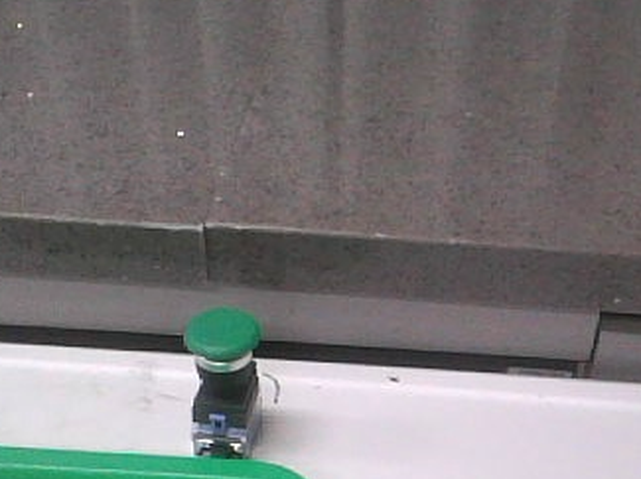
Estimate how far the spot at pixel (247, 123) lies from the spot at pixel (403, 397) in the physical scene. Report lengths in metres. Round it.
about 0.21 m

How far is the spot at pixel (492, 129) to the spot at pixel (113, 278) (metres)? Round it.
about 0.27 m

Give me the depth of the spot at pixel (247, 123). Report lengths in metres. Round it.
about 0.64 m

Depth reading at the spot at pixel (519, 416) (metres)? Round it.
about 0.54 m

Say the depth of the spot at pixel (403, 397). Report lengths in metres. Round it.
about 0.56 m

From the camera, how far is the spot at pixel (492, 129) (metres)? Round it.
about 0.65 m

Compute the depth of the spot at pixel (267, 282) in camera coordinates. Report lengths in metres. Round it.
about 0.55 m

How far is the spot at pixel (113, 278) from me, looking through this camera (metres)? Round it.
about 0.56 m

